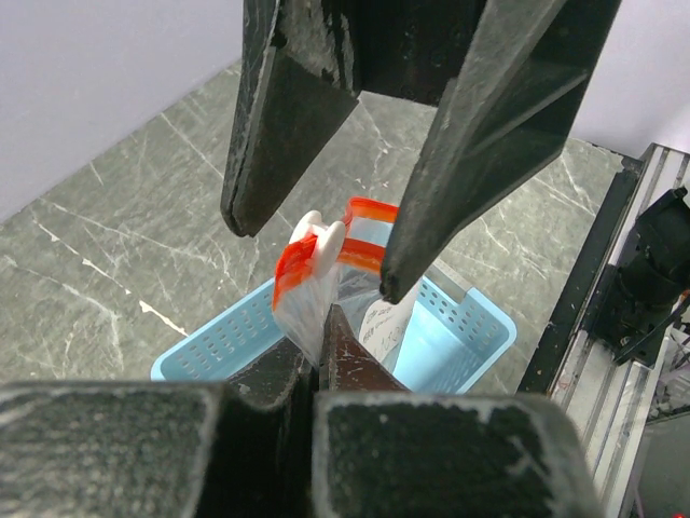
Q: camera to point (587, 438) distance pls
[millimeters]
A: 423 millimeters
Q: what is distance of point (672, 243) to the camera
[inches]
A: 16.1 inches
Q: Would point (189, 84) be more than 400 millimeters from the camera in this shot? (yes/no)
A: Yes
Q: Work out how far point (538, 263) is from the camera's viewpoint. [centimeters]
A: 54.5 centimeters
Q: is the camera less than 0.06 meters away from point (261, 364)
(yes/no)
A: No
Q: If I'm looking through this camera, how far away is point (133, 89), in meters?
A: 0.678 meters
